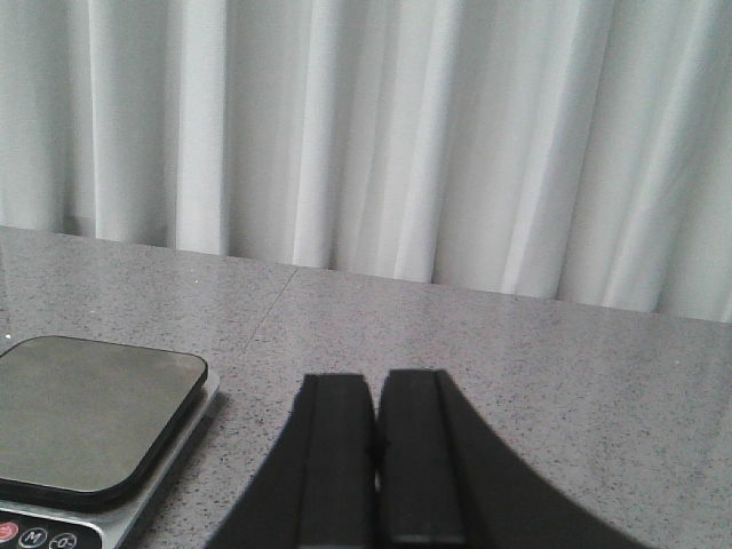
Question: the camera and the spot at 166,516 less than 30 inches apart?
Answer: Yep.

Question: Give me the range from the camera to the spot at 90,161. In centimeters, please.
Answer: 74.2 centimeters.

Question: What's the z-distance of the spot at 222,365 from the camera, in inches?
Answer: 18.6 inches.

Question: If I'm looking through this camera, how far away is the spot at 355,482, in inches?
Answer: 3.1 inches.

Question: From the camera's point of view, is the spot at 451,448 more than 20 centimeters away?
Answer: Nope.

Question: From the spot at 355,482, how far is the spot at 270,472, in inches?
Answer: 0.5 inches.

